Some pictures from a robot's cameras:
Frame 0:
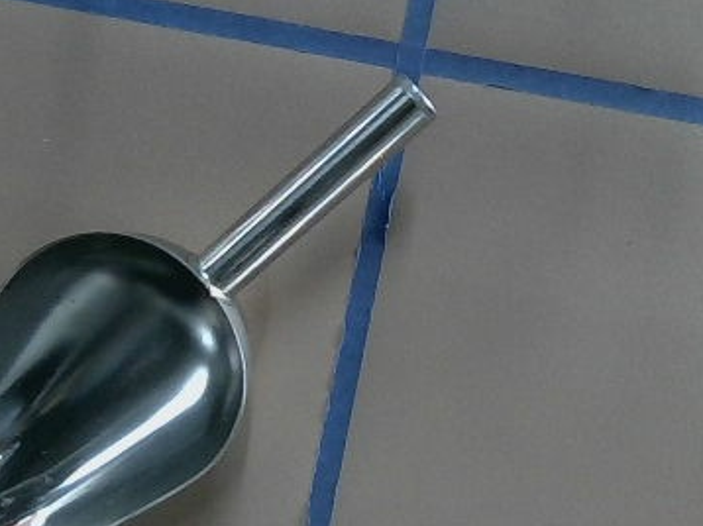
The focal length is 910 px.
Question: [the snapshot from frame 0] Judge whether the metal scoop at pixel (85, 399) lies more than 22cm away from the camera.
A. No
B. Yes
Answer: B

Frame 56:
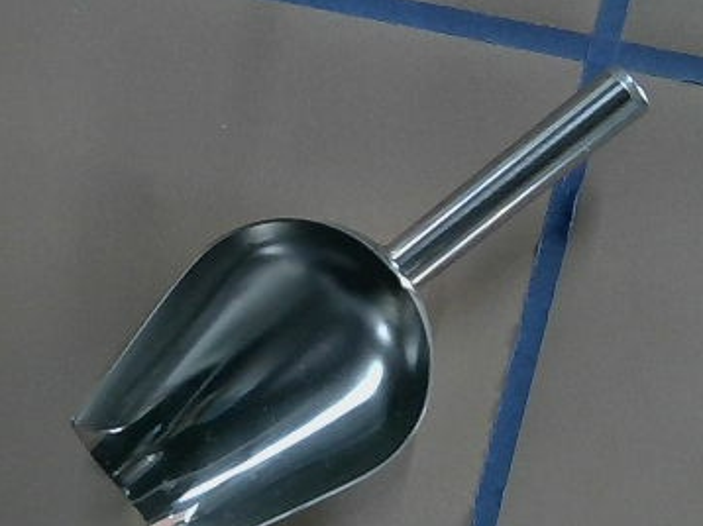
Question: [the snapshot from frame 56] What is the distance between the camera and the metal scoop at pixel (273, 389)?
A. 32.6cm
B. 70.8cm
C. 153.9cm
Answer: A

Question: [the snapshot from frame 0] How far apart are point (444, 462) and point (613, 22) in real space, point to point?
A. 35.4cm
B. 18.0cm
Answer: B

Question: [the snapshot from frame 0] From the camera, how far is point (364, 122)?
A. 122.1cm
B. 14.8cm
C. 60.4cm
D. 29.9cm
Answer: D

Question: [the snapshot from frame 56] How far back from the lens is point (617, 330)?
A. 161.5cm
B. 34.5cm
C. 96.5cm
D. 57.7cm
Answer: B

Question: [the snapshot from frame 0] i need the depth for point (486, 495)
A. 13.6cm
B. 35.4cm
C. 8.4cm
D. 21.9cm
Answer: B

